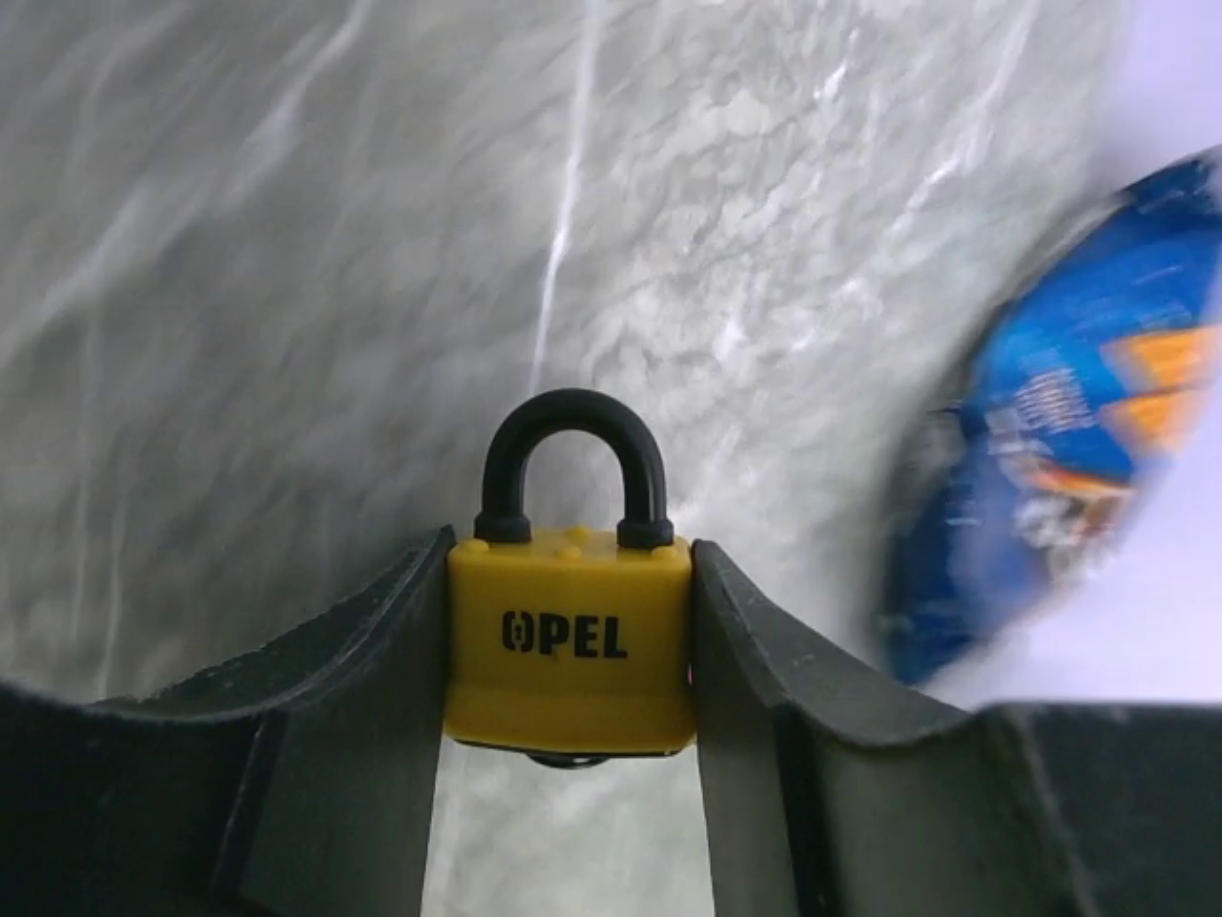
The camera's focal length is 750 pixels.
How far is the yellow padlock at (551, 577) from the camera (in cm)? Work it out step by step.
True size ≈ 4.1 cm
Edges: (449, 577), (690, 577)
Apparent size = 690 - 449 = 241 px
Distance from the camera = focal length · true size / apparent size = 750 · 4.1 / 241 = 12.8 cm
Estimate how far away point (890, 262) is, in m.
0.267
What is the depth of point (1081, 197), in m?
0.425
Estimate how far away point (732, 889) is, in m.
0.091
